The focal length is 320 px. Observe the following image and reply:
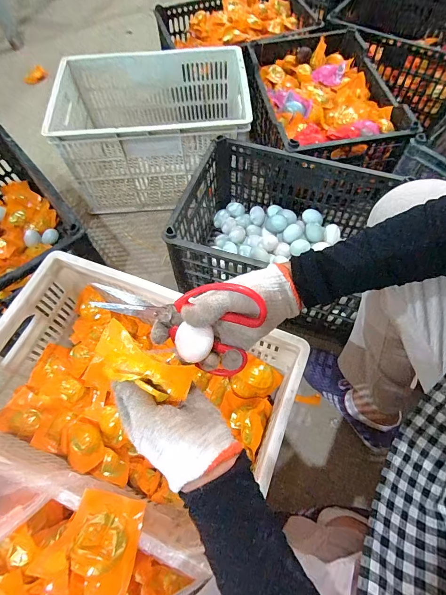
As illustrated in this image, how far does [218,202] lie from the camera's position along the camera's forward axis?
85.2 cm

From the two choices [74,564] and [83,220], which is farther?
[83,220]

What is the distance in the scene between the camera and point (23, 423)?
55.7 cm

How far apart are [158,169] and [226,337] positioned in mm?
604

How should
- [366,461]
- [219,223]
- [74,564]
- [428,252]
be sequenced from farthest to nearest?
[219,223] > [366,461] > [74,564] > [428,252]

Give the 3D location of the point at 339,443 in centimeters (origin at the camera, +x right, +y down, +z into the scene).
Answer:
(23.4, 29.3, 64.3)

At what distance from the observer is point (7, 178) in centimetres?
87.1

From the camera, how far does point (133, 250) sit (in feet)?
2.884

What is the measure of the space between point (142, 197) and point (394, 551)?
34.95 inches

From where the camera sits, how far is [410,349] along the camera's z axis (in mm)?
403

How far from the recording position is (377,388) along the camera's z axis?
0.526m

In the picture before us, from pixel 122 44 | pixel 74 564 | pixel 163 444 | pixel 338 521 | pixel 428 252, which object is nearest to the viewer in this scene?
pixel 163 444

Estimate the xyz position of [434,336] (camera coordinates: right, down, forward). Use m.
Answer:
(0.242, 0.045, 0.367)

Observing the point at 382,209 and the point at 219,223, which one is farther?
the point at 219,223

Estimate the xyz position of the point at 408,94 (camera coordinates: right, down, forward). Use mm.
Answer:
(555, -608, 959)

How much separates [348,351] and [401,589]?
1.064 ft

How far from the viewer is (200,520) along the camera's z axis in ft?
0.841

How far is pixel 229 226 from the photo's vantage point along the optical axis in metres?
0.807

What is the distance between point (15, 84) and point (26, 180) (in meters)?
0.586

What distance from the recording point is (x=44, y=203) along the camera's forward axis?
0.866 metres

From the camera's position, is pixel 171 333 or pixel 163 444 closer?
pixel 163 444

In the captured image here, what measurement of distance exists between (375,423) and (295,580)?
38.4 cm

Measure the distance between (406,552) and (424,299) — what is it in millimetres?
258
